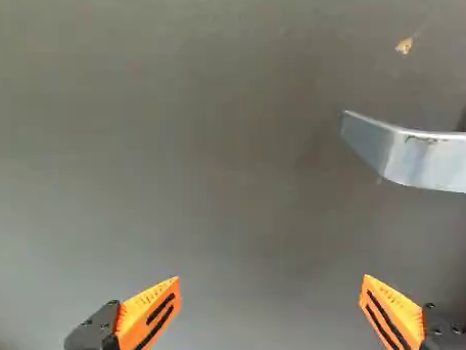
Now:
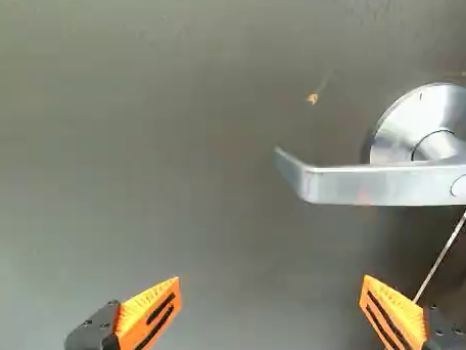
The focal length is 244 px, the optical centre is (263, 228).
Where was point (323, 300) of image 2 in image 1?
hidden
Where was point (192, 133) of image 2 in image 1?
[257, 94]
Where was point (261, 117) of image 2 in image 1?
[339, 75]
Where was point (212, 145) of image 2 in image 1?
[277, 109]
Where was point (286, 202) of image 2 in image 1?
[352, 178]
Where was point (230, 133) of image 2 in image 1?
[300, 94]
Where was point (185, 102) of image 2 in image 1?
[254, 56]
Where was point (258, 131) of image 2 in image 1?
[333, 92]
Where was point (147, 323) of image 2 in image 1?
on the gripper
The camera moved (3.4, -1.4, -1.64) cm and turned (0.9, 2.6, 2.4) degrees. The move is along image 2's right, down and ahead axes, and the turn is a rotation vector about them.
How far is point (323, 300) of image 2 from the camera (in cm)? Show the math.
Match in image 1: hidden, so can't triangulate
Estimated depth ≈ 24.8 cm
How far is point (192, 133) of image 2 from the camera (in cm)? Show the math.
Match in image 1: (257, 94)
Lens distortion: small
Without the rotation = (257, 94) rotated by (-0.9, -2.6, -2.4) degrees = (241, 99)
Disparity in x = 241 - 192 = 49 px
Pixels from centre = 241 - 263 = -22 px
Depth = (focal length · move right - pixels from centre · move ahead) / disparity = (244 · 3.4 - (-22) · (-1.64)) / 49 = (829.6 - 36.08) / 49 = 793.52 / 49 = 16.2 cm
